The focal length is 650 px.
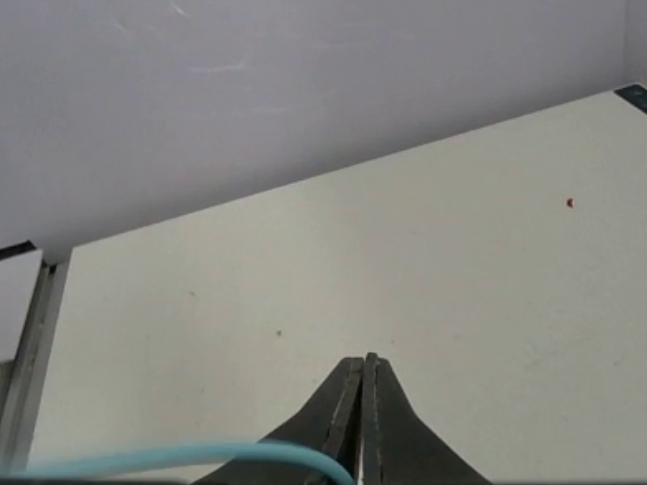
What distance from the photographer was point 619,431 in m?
0.395

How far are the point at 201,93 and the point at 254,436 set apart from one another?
40.1 cm

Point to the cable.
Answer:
(159, 460)

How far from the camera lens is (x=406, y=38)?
0.733 metres

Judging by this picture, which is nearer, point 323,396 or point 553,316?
point 323,396

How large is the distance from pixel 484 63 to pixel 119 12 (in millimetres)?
395

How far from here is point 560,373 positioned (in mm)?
447

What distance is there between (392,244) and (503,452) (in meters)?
0.263

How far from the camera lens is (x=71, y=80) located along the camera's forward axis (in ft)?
2.283

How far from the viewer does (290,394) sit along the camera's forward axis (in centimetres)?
49.5

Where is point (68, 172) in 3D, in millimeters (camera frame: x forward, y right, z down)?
(745, -275, -74)

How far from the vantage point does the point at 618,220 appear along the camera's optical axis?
571 mm

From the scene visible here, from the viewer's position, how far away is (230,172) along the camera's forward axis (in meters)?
0.780

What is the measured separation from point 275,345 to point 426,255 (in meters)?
0.163

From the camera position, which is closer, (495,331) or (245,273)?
(495,331)

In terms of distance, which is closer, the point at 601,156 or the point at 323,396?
the point at 323,396

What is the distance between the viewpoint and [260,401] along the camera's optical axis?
19.61 inches

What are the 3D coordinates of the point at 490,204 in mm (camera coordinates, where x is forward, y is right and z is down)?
(642, 168, -38)
